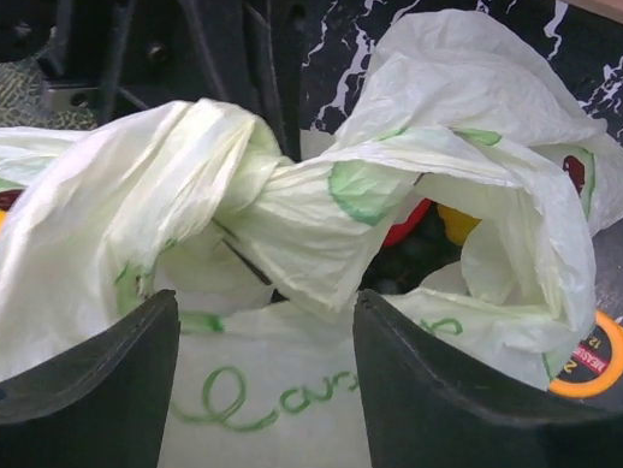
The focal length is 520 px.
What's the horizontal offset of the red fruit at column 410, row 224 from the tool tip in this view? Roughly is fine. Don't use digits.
right by ten centimetres

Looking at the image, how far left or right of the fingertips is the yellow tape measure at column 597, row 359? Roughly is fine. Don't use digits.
right by nineteen centimetres

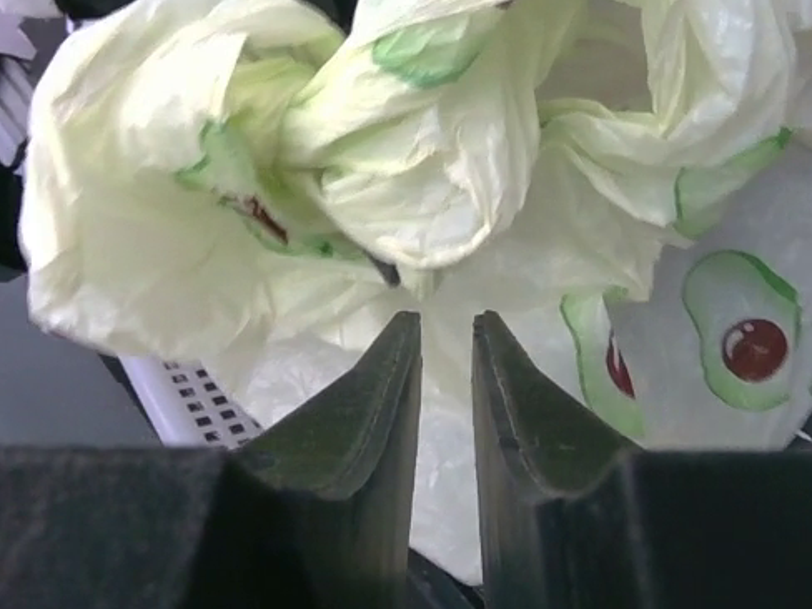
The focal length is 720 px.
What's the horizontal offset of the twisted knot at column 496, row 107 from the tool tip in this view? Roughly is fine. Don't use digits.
right by one centimetre

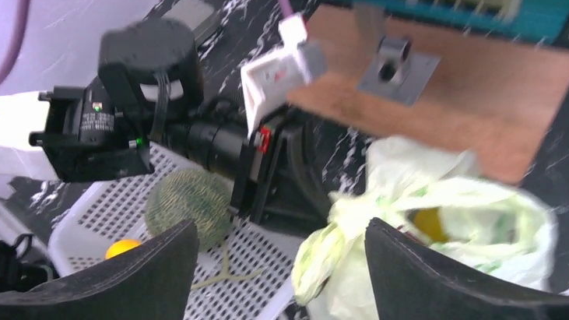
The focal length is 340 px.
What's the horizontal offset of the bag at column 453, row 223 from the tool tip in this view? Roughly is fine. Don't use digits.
right by fourteen centimetres

